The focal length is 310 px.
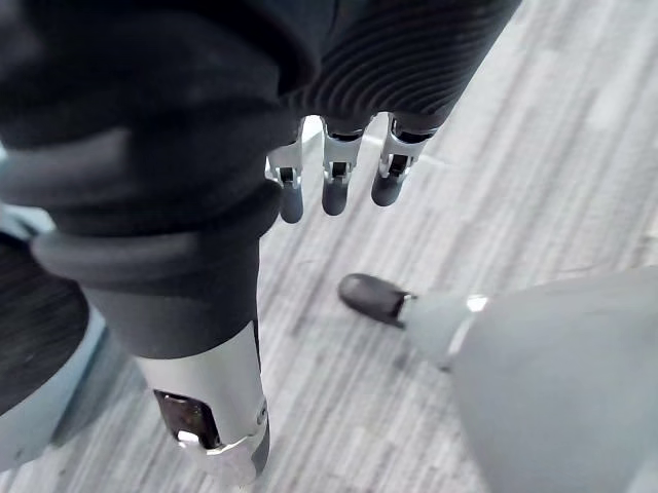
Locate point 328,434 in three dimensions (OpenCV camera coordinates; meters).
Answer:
(0.013, 0.310, 0.544)

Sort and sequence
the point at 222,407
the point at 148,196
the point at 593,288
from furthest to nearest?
the point at 593,288
the point at 222,407
the point at 148,196

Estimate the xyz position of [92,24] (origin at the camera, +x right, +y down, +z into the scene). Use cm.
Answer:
(-2.5, -2.6, 3.4)

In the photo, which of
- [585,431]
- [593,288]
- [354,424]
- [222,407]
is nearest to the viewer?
[222,407]

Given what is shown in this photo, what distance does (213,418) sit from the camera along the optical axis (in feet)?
0.236

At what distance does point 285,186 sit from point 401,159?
0.193ft

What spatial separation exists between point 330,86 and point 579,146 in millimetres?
672

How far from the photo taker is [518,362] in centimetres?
16.5

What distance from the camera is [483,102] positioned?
1.919 ft

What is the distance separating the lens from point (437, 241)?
563 millimetres

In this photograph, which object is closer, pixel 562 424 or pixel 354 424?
pixel 562 424

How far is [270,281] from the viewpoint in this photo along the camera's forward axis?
0.602 meters

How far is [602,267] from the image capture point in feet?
1.657

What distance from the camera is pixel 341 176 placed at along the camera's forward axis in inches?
6.39

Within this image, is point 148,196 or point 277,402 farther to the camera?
point 277,402

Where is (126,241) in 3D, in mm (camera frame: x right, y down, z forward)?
(-31, -3, 49)

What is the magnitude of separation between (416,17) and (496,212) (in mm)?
573

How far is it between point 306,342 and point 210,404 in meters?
0.519

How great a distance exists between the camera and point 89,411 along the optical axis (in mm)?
624

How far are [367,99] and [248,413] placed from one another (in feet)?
0.285

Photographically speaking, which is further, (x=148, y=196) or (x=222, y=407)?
(x=222, y=407)

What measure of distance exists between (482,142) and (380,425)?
540mm

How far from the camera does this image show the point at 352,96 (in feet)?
0.251
